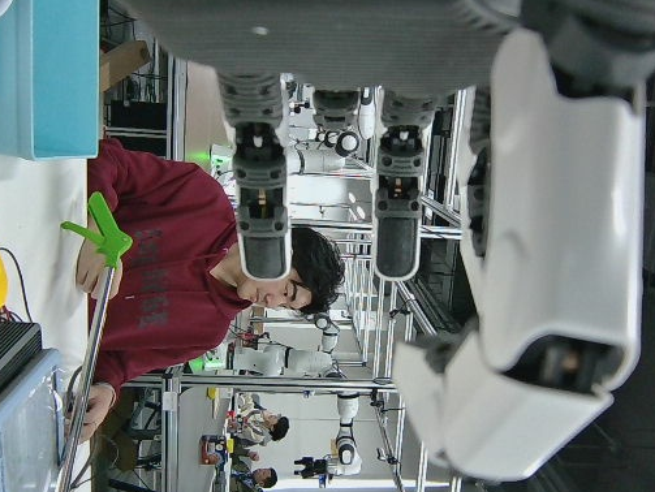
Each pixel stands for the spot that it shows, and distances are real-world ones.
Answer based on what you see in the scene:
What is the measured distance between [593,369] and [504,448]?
2.2 centimetres

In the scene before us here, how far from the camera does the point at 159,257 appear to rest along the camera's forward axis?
149.5 centimetres

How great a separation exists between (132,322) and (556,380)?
148.0 cm

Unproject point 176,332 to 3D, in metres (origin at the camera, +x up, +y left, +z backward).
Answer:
(-0.215, 0.375, -1.512)

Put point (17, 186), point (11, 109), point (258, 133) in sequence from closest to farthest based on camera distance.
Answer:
1. point (258, 133)
2. point (11, 109)
3. point (17, 186)

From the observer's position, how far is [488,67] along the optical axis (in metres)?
0.10

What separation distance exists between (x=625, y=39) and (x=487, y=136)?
0.07 meters

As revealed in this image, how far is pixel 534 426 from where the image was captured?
3.73 inches

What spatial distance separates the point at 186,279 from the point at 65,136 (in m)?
0.67

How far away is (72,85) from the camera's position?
88.3cm

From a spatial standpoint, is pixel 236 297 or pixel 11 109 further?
pixel 236 297

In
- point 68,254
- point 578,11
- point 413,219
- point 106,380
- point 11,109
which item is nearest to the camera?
point 578,11

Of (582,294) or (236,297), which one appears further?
(236,297)

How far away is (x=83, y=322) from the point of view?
4.076ft

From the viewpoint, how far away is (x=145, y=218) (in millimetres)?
1466

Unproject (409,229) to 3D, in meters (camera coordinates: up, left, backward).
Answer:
(0.006, -0.030, -0.221)

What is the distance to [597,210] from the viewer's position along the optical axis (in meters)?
0.08

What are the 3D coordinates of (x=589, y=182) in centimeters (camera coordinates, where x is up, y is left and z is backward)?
(0.8, -3.5, -7.9)

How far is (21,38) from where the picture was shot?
681 mm

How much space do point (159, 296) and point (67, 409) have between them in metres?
0.53

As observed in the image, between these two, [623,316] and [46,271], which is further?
[46,271]

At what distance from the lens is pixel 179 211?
1.50 meters

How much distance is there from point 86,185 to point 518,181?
1291 mm
